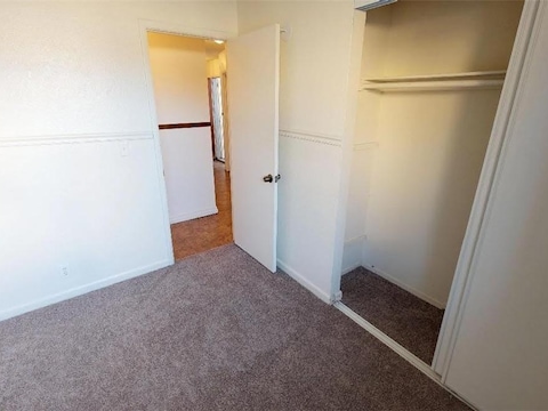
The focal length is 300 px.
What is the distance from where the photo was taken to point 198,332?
2.00m

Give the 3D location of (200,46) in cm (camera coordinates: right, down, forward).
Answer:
(-81, -176, 330)

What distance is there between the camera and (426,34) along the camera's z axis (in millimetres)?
1978

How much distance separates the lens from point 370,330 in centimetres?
201

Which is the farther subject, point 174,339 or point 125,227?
point 125,227

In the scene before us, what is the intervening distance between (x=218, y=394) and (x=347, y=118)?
1726mm

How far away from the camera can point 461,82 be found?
172 cm

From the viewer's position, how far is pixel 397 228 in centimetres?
243

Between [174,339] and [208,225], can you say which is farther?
[208,225]

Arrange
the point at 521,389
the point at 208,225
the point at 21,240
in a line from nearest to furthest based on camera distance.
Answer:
the point at 521,389, the point at 21,240, the point at 208,225

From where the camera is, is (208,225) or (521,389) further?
(208,225)

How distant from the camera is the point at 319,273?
233 cm

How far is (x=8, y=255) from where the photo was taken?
2020mm

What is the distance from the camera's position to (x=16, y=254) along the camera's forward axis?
80.6 inches

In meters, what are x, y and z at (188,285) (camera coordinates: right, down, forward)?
(-0.71, 0.67, 2.49)

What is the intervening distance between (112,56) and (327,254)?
6.77ft

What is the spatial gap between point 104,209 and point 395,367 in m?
2.28

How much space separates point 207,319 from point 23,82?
1.92 m

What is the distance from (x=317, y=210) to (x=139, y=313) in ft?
4.93

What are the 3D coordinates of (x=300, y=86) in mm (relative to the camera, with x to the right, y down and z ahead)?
(187, -837, 2107)

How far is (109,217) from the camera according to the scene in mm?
2347

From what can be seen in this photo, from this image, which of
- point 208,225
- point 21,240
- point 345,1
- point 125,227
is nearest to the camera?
point 345,1

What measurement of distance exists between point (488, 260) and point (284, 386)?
1.19 m
